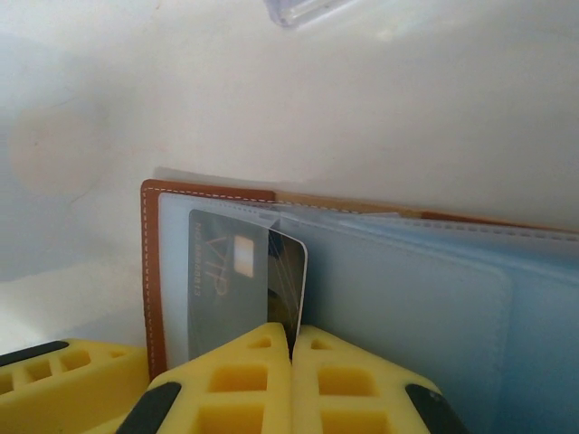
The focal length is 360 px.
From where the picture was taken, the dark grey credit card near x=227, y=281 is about 11 cm away.
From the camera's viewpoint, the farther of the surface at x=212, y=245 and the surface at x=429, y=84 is the surface at x=212, y=245.
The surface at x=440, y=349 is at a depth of 7 cm.
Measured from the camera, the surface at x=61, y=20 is 16 cm away.
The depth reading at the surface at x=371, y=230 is 8 cm.
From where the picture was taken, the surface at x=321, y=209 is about 10 cm away.
